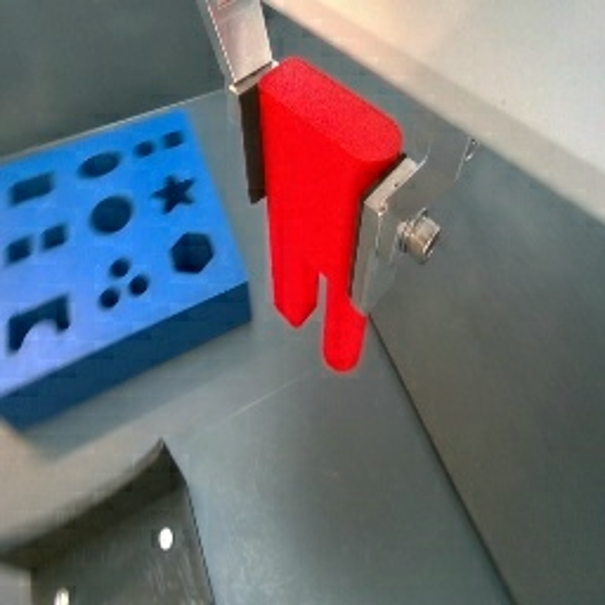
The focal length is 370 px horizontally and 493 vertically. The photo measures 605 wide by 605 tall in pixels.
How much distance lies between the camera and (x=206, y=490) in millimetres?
310

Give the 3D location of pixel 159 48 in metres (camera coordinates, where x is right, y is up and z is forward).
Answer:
(-0.189, 0.265, 0.508)

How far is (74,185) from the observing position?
0.397m

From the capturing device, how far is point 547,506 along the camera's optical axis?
0.869 ft

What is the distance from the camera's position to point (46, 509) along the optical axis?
0.300 meters

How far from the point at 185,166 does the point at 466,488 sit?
0.368 meters

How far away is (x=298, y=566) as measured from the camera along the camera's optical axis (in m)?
0.287

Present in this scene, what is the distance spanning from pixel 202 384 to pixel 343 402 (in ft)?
0.445

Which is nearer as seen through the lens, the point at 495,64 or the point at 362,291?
the point at 495,64

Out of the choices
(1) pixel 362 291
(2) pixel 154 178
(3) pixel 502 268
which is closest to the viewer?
(1) pixel 362 291

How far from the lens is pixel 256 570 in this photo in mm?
285

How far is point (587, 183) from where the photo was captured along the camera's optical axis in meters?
0.061

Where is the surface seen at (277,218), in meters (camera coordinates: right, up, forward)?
(-0.007, 0.025, 0.149)

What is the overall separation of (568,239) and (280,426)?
257 millimetres

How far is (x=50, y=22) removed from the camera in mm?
445

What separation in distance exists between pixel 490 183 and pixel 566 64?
288mm

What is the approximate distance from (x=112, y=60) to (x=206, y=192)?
0.777 ft

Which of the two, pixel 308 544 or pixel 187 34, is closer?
pixel 308 544

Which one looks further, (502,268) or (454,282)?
(454,282)

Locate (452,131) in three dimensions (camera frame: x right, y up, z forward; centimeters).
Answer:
(3.7, 3.0, 8.7)

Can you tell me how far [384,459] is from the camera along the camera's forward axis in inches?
12.80

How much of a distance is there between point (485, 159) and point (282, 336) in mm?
223

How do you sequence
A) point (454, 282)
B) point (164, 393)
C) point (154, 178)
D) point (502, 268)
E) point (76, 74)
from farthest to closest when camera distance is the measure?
point (76, 74) → point (154, 178) → point (164, 393) → point (454, 282) → point (502, 268)
